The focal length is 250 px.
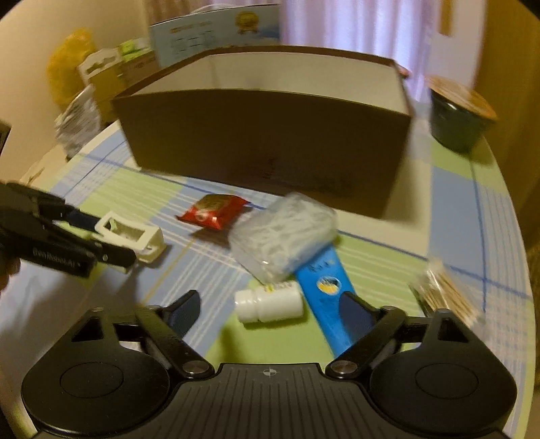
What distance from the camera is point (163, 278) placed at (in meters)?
0.22

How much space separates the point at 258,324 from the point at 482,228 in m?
0.28

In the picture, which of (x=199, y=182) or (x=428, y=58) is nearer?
(x=199, y=182)

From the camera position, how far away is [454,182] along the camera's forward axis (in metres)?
0.27

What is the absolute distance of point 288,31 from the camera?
1057 mm

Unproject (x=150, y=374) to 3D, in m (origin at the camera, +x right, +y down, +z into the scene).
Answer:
(-0.029, 0.035, 0.050)

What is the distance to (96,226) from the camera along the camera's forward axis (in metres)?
0.22

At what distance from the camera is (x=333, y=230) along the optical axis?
0.21 m

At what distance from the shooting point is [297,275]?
0.668 ft

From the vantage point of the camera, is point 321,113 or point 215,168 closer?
point 321,113

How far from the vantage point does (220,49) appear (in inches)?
14.50

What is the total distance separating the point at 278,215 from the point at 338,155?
0.07 m

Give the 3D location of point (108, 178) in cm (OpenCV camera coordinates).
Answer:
(-25.1, -8.7, 33.3)

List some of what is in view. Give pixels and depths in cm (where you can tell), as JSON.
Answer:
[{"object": "small white bottle", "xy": [270, 300], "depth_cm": 17.3}, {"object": "clear plastic pack", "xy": [283, 236]}, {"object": "red packet", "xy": [212, 211], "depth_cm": 22.5}, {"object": "wooden lid", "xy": [460, 94], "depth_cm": 28.1}, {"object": "blue tube", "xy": [327, 287], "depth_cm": 19.1}, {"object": "brown open box", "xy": [266, 141], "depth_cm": 22.2}]

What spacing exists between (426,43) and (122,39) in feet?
6.41

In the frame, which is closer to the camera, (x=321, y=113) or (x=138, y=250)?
(x=321, y=113)

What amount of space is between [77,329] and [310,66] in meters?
0.44

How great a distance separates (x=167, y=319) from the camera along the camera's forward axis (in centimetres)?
9.6
